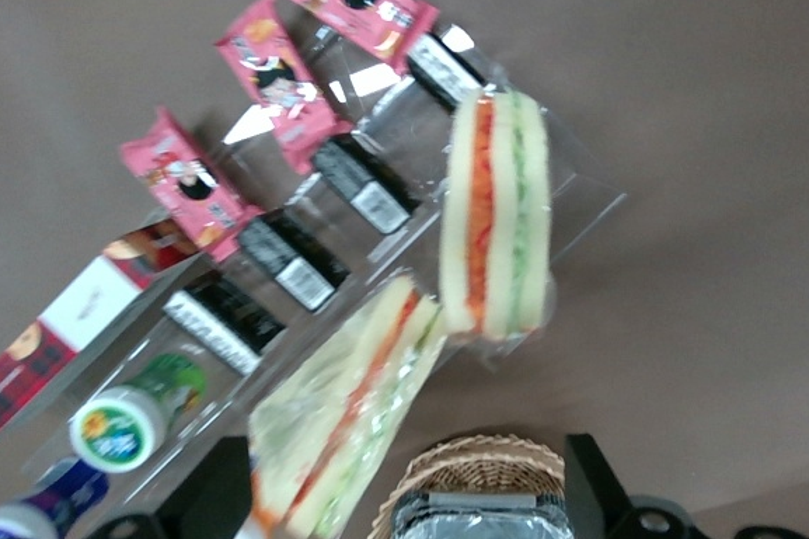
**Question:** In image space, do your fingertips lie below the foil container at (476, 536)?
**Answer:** No.

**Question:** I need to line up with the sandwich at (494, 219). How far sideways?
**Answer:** Right: 3.3 centimetres.

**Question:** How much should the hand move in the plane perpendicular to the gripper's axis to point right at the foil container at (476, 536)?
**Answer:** Right: 3.5 centimetres, then down: 24.6 centimetres.

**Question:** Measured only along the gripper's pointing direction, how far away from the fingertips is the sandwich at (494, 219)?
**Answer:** 12.2 centimetres.

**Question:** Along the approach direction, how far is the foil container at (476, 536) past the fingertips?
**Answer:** 30.8 centimetres.

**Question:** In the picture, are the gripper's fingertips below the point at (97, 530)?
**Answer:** No.

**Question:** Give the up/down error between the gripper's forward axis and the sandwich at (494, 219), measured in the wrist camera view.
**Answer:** Up: 5.6 centimetres.

